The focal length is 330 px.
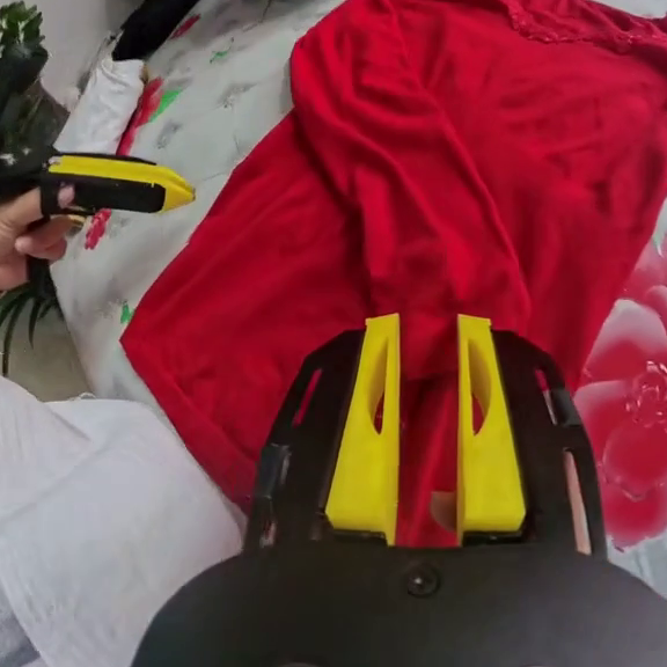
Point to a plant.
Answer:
(0,43)

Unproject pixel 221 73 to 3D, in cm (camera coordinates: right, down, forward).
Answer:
(-17.9, -35.7, 36.9)

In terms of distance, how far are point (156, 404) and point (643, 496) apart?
1.363ft

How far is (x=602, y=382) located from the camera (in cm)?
14.7

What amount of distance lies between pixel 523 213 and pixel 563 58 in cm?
16.9

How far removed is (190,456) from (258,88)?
15.58 inches

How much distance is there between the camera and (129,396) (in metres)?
0.338

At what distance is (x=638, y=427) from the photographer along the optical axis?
0.132 meters

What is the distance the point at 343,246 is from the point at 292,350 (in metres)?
0.083

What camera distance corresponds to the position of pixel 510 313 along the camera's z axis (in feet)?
0.542

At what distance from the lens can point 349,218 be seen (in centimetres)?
22.9

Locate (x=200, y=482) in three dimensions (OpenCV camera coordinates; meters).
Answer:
(-0.122, 0.128, 0.265)

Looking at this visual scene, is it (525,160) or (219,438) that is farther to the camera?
(219,438)

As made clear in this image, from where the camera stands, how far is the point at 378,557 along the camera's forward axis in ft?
0.158

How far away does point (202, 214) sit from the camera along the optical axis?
32.3cm

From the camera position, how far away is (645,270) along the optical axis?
138 millimetres

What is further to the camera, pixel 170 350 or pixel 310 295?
pixel 170 350

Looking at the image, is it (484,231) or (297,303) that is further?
(297,303)
